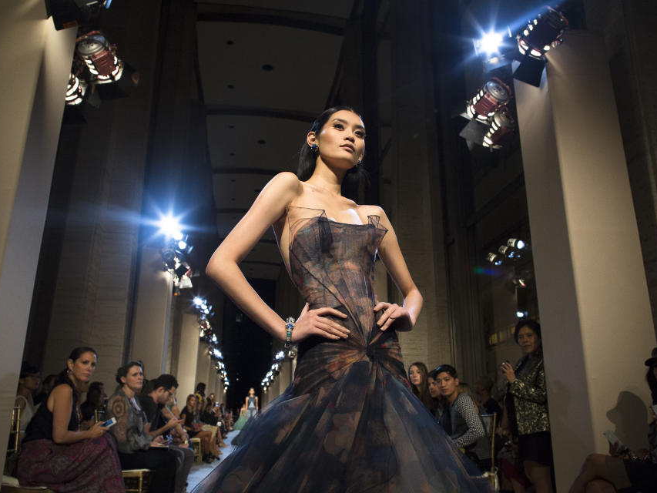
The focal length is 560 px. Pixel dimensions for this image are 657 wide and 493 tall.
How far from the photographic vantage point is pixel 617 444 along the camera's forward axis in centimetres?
294

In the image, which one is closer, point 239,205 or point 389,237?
point 389,237

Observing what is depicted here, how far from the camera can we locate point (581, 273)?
3392 mm

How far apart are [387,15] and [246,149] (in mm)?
9088

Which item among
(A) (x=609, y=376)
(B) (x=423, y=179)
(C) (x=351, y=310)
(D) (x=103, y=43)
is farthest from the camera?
(B) (x=423, y=179)

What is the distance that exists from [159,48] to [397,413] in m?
11.3

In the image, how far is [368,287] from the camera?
151 cm

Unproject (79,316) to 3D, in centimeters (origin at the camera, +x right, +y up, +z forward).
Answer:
(-316, -90, 713)

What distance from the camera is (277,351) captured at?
33.4 m

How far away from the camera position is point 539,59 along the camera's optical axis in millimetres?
3922

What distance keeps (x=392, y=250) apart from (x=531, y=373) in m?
2.69

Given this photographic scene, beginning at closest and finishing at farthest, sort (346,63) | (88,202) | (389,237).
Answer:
(389,237), (88,202), (346,63)

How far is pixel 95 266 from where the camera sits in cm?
768

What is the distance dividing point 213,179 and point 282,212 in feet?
70.7

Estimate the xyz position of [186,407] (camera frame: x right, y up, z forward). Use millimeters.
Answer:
(-2621, -2969, 10301)

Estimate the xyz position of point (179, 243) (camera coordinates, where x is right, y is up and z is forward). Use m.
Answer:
(-2.60, 0.05, 9.80)

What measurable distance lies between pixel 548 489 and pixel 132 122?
301 inches

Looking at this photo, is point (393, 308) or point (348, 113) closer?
point (393, 308)

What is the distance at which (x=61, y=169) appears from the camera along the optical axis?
7.74m

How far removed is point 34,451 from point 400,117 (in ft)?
26.4

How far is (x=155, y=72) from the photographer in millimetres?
10605

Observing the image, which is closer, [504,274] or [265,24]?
[504,274]

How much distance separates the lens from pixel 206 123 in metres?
18.2
